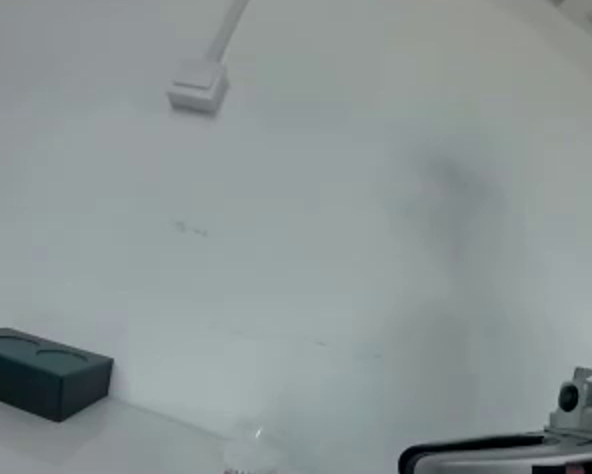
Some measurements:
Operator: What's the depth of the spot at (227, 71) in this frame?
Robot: 610 mm
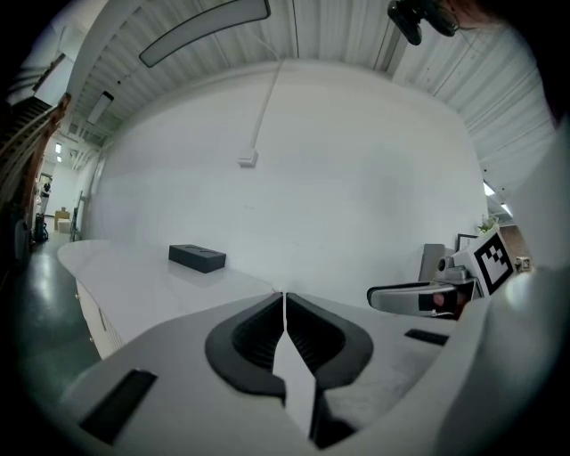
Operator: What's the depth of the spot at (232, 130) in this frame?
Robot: 717 mm
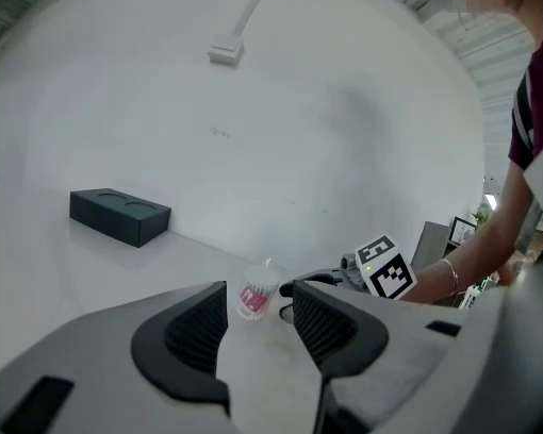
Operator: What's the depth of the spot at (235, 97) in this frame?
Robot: 388 mm
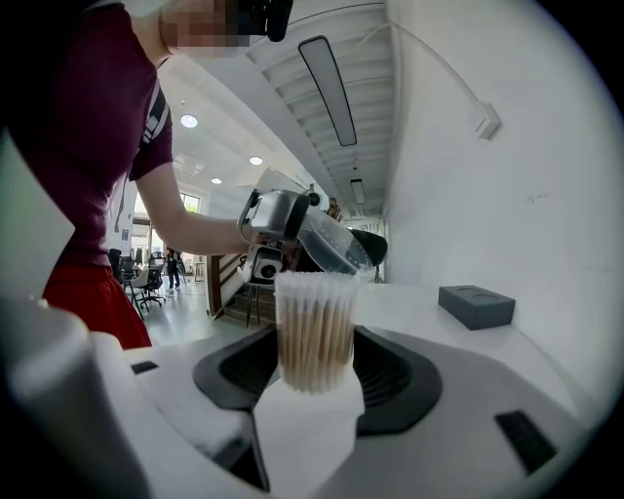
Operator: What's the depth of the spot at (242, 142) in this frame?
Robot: 2171 mm
